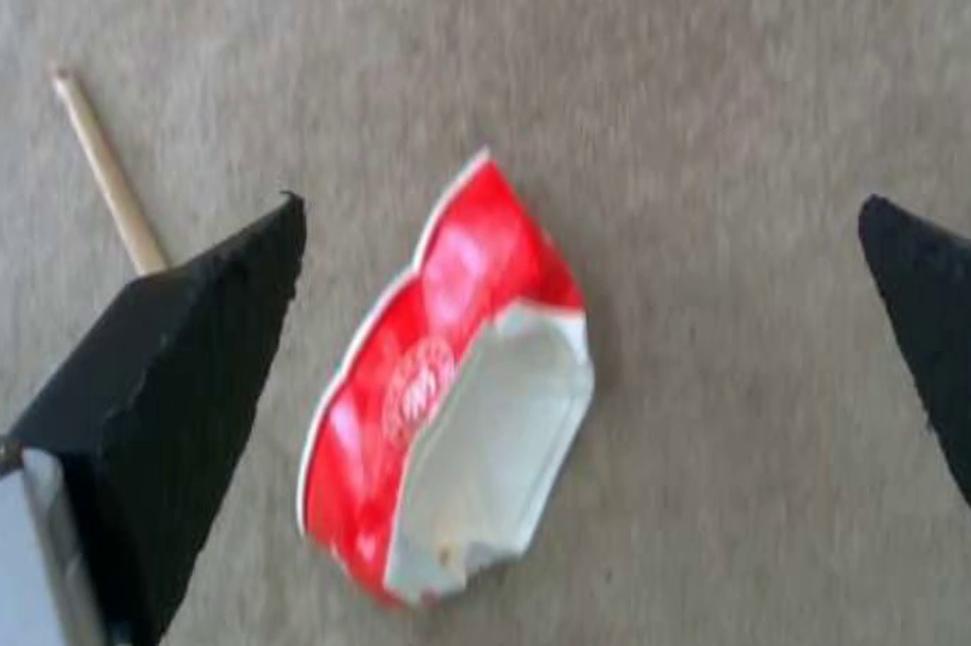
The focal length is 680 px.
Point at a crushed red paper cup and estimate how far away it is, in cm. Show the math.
Location: (446, 382)
Opposite edges: (357, 335), (569, 448)
Apparent size = sqrt((569 - 357)^2 + (448 - 335)^2) = 240 px
Real size ≈ 11.2 cm
Depth = focal length * real size / apparent size = 680 * 11.2 / 240 = 31.7 cm
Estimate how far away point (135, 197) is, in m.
0.459
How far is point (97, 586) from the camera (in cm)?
7.3
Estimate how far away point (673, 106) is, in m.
0.338
